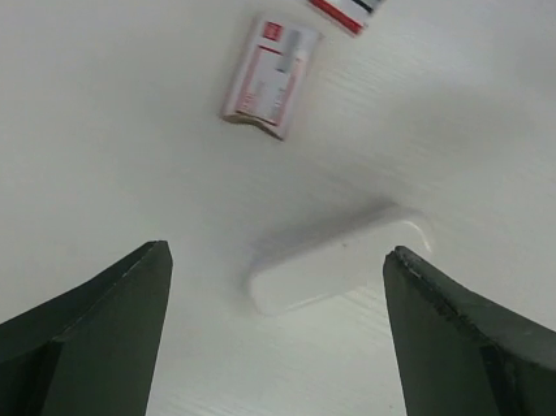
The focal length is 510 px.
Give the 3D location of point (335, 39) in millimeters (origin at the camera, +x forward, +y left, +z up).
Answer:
(308, -35, 103)

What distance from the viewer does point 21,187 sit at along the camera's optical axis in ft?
0.997

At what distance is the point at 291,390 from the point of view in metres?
0.312

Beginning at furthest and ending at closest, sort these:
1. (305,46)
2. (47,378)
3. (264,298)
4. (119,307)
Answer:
1. (305,46)
2. (264,298)
3. (119,307)
4. (47,378)

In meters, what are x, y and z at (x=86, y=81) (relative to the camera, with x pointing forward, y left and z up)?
(0.304, 0.116, 0.077)

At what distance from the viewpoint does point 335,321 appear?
12.29 inches

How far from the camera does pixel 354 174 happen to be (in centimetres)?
31.0

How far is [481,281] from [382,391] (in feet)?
0.299

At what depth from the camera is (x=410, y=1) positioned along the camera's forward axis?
309mm

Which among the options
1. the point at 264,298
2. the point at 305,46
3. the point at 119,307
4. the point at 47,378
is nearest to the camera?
the point at 47,378

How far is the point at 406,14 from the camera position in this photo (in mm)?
309

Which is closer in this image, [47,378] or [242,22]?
[47,378]

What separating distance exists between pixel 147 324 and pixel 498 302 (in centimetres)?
25.2

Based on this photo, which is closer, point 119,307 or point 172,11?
point 119,307

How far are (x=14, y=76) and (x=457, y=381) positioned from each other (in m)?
0.307

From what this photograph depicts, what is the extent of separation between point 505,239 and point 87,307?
0.280 metres

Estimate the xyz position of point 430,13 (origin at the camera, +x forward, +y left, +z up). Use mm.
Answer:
(309, -94, 120)

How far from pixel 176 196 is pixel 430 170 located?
15.5 cm

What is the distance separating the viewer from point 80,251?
30.6 centimetres

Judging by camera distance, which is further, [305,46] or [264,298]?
[305,46]

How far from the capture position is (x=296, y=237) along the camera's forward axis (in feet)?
1.018

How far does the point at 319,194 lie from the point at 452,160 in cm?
8.4

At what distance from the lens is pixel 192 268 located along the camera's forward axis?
0.308 m
